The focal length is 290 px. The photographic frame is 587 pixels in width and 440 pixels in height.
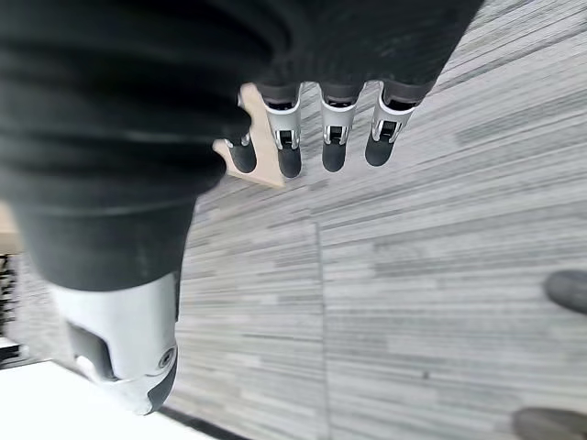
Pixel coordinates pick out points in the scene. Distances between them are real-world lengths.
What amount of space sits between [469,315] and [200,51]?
0.646 meters

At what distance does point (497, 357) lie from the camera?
51.6 cm

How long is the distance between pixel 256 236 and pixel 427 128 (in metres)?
0.553

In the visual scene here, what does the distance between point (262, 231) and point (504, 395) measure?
2.202ft

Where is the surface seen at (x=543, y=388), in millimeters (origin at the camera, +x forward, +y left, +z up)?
(473, -440, -256)

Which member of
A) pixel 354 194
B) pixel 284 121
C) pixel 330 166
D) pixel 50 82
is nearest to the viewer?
pixel 50 82

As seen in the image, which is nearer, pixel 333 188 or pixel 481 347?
pixel 481 347

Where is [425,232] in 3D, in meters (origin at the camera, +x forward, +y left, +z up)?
(0.589, -0.298, 0.004)

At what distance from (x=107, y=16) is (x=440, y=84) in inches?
27.36

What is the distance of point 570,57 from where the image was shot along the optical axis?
0.443 m

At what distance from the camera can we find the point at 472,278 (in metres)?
0.538

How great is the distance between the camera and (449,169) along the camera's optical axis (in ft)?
1.834

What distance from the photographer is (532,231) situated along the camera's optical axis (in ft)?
1.566

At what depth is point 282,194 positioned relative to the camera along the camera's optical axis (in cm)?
85.6

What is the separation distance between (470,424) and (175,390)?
111.3 cm

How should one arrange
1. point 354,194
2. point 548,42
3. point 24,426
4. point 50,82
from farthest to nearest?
point 24,426, point 354,194, point 548,42, point 50,82

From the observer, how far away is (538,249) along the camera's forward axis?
1.551ft

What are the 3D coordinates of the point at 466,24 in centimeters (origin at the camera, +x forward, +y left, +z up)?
(7.2, -4.7, 5.3)

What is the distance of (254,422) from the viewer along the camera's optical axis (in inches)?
36.06

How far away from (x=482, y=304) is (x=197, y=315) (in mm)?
946

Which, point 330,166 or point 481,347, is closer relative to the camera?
point 330,166

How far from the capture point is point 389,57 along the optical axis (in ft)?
0.247
